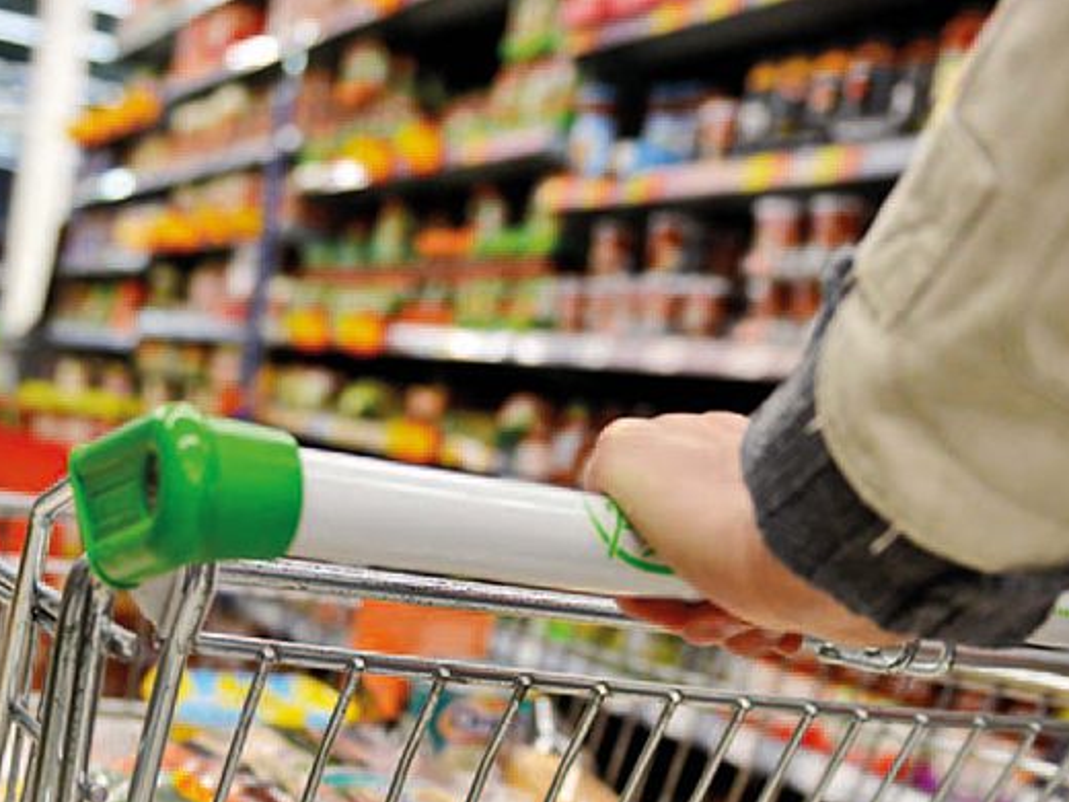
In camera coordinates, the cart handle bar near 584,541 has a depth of 71 cm.
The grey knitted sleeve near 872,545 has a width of 10 cm.
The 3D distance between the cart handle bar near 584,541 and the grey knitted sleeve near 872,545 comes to 12 cm.
